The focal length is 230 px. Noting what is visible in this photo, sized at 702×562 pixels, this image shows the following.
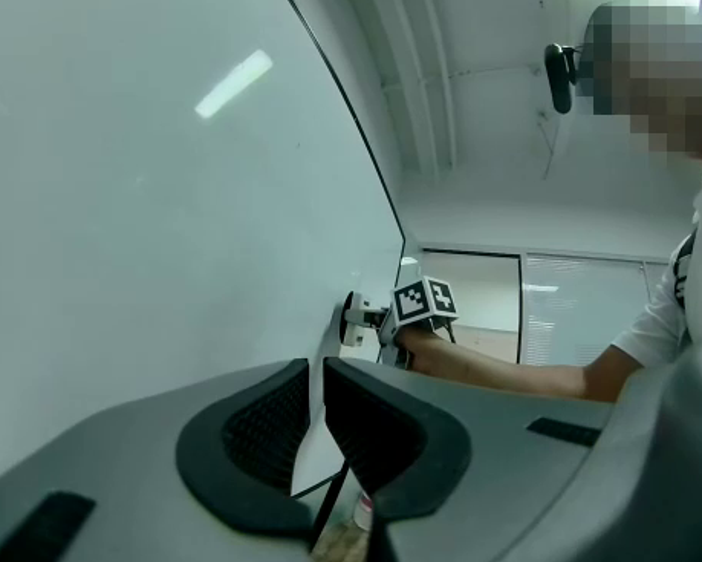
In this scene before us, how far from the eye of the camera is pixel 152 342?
0.174 metres

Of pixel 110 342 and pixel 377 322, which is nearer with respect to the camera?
pixel 110 342

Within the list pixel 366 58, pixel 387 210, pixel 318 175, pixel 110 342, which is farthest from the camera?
pixel 366 58

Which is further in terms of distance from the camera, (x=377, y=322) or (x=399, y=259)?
(x=399, y=259)

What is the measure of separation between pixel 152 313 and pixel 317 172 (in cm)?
34.0

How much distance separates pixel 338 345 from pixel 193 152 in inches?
18.37

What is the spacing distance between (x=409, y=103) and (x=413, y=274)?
156.9 cm

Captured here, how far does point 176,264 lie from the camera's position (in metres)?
0.189

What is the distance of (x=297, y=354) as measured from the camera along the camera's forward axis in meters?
0.393

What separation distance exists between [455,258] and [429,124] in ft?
4.189

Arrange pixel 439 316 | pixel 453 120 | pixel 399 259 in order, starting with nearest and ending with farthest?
pixel 439 316, pixel 399 259, pixel 453 120

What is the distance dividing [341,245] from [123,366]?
42.2 cm

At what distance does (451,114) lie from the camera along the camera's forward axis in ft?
5.933

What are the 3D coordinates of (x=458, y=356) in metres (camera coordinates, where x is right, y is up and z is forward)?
(0.156, -0.109, 0.327)

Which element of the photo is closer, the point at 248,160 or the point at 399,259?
the point at 248,160

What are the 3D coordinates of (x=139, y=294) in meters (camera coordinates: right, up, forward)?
(-0.191, -0.019, 0.160)

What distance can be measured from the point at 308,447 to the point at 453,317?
41.7cm

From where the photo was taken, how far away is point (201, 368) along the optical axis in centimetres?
22.7

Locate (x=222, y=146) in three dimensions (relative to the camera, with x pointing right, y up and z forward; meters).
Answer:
(-0.146, 0.156, 0.212)

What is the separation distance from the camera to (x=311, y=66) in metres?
0.326

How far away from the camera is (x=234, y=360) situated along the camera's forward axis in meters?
0.271

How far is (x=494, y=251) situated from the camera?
2.024m

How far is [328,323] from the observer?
18.76 inches
